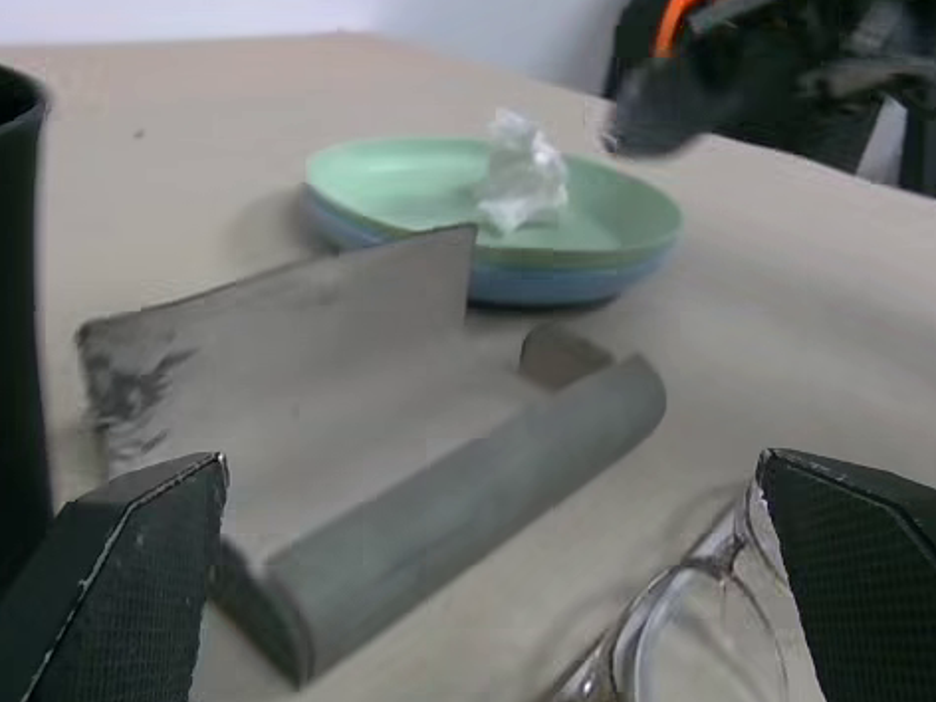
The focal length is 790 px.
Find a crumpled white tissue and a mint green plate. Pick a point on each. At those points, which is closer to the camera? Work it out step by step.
Crumpled white tissue: pixel (522, 163), depth ≈ 36.9 cm
Mint green plate: pixel (447, 201), depth ≈ 43.2 cm
Compare the depths: 36.9 < 43.2
Answer: crumpled white tissue
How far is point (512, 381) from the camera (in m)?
0.290
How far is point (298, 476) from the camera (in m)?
0.229
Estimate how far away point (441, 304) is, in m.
0.283
